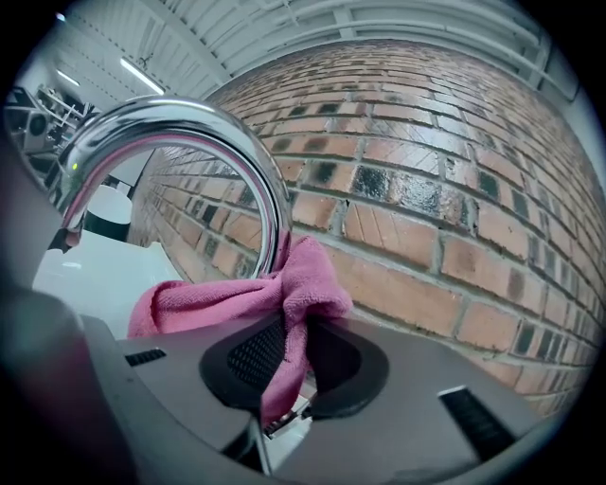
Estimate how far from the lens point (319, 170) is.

Roughly 0.206 m from the viewpoint.

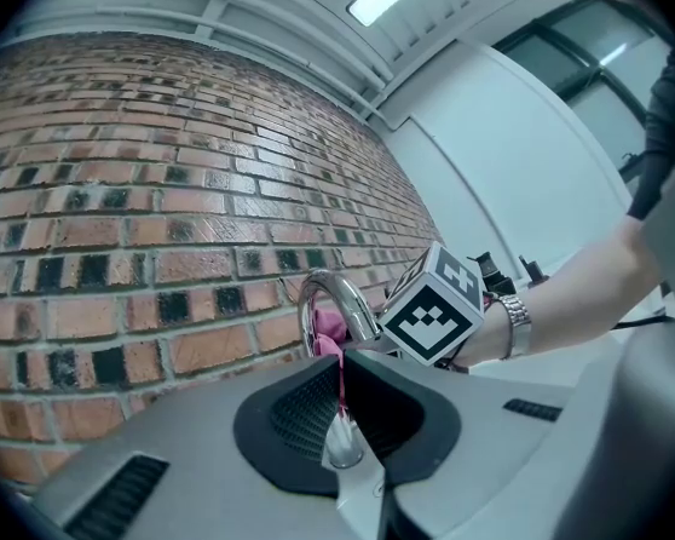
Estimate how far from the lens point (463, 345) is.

Roughly 0.149 m from the viewpoint.

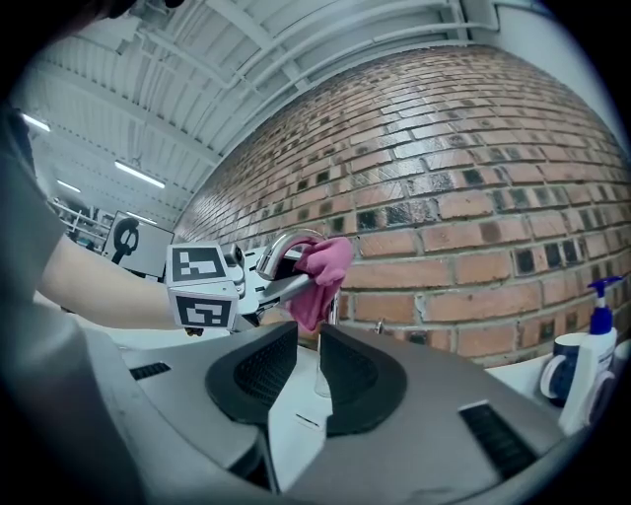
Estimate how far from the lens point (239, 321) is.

Roughly 0.152 m from the viewpoint.

